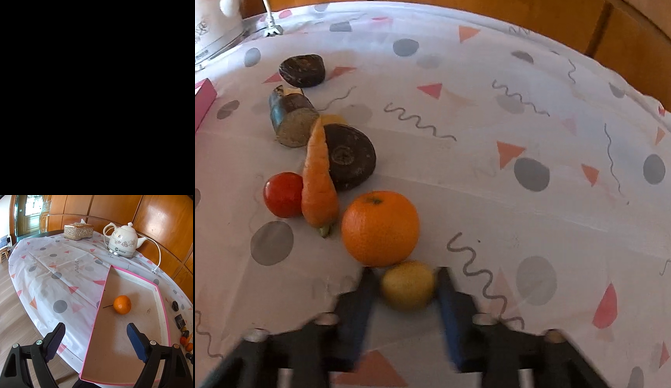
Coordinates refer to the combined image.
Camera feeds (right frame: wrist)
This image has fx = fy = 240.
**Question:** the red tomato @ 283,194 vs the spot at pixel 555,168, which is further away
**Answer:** The spot at pixel 555,168.

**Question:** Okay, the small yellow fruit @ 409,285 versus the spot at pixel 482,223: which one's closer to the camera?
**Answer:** The small yellow fruit @ 409,285.

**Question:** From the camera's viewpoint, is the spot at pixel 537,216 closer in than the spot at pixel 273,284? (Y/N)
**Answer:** N.

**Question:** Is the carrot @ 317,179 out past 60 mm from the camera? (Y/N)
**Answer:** Y.

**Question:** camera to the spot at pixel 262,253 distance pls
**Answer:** 112 mm.

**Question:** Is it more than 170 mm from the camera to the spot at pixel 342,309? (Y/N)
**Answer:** N.

